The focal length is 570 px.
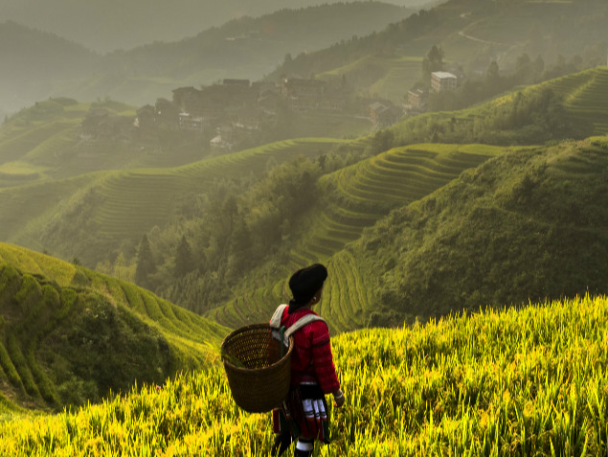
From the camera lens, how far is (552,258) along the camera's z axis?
7655 centimetres

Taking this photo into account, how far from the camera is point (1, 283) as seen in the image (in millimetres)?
25435

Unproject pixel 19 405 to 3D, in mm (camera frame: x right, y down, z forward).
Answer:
(-10104, 6295, 19481)

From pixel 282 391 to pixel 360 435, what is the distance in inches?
39.5

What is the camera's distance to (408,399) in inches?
258

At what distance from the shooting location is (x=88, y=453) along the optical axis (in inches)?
233

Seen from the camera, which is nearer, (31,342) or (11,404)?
(11,404)

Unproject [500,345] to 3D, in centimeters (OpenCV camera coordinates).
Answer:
(259, 156, 860)

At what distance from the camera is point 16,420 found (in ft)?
38.3

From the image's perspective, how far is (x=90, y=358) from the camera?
24.7 meters

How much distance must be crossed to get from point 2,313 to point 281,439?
2315 centimetres

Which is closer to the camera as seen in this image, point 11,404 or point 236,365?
point 236,365

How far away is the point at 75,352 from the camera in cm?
2446

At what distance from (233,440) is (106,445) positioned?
4.80 feet

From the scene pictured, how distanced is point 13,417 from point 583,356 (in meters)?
13.5

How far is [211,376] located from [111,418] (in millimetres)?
1728

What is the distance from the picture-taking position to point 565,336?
8605 mm

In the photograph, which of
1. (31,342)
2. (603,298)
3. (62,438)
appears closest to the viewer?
(62,438)

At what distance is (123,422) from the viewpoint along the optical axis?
6.95 m

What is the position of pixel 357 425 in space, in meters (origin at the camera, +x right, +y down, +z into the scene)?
(0.46, 1.89, 5.92)

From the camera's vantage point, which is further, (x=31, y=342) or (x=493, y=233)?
(x=493, y=233)

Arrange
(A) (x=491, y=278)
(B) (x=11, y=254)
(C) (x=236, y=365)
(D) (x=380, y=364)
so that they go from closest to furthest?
(C) (x=236, y=365), (D) (x=380, y=364), (B) (x=11, y=254), (A) (x=491, y=278)

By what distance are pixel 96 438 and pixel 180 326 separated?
48930mm
